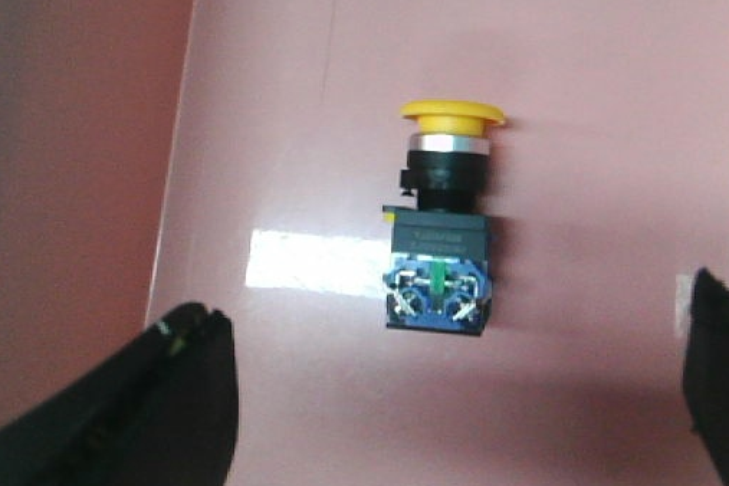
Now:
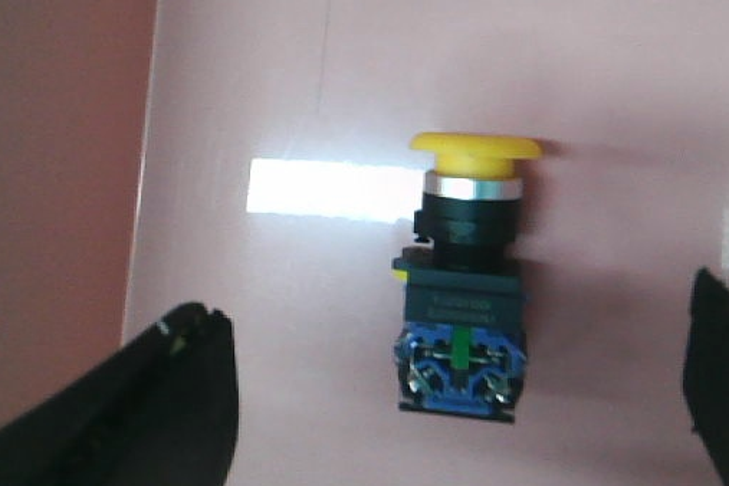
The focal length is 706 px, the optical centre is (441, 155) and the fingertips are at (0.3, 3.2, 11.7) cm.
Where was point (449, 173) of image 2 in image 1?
[430, 131]
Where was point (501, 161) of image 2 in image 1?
[472, 120]
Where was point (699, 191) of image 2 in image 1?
[640, 157]
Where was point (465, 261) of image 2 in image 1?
[441, 205]
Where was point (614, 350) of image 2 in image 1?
[570, 291]
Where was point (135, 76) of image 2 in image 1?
[171, 71]
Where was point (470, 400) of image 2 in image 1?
[445, 318]
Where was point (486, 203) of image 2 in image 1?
[460, 154]
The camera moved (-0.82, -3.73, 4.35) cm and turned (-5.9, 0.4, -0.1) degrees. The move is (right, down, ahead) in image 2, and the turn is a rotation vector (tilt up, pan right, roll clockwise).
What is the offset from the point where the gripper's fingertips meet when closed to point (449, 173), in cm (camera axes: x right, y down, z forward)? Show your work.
Same point in image 1: (430, 131)
Lens distortion: small
With the camera's turn undone = (430, 131) rotated by (5.9, -0.4, 0.1) degrees = (425, 58)
Shift in y = 58 - 173 = -115 px
Pixels from centre = 58 - 155 = -97 px
Depth = (focal length * move down - pixels from centre * move ahead) / shift = (706 * (-3.73) - (-97) * 4.35) / (-115) = (-2633.38 - (-421.95)) / (-115) = -2211.43 / (-115) = 19.2 cm
Right of the camera = (x - centre x) * depth / focal length = (449 - 441) * 19.2 / 706 = 0.2 cm
Down from the camera = (y - centre y) * depth / focal length = (173 - 155) * 19.2 / 706 = 0.5 cm
From the fingertips = (right, down, depth) - fingertips = (0.2, 0.5, 19.2) - (0.3, 3.2, 11.7) = (-0.1, -2.7, 7.5) cm
Is that point where the fingertips would close? no
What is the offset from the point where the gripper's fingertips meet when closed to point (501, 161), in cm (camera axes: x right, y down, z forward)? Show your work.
Same point in image 1: (472, 120)
Lens distortion: small
With the camera's turn undone = (472, 120) rotated by (5.9, -0.4, 0.1) degrees = (467, 47)
Shift in y = 47 - 161 = -114 px
Pixels from centre = 47 - 155 = -108 px
Depth = (focal length * move down - pixels from centre * move ahead) / shift = (706 * (-3.73) - (-108) * 4.35) / (-114) = (-2633.38 - (-469.8)) / (-114) = -2163.58 / (-114) = 19.0 cm
Right of the camera = (x - centre x) * depth / focal length = (501 - 441) * 19.0 / 706 = 1.6 cm
Down from the camera = (y - centre y) * depth / focal length = (161 - 155) * 19.0 / 706 = 0.2 cm
From the fingertips = (right, down, depth) - fingertips = (1.6, 0.2, 19.0) - (0.3, 3.2, 11.7) = (1.3, -3.0, 7.3) cm
Is that point where the fingertips would close? no
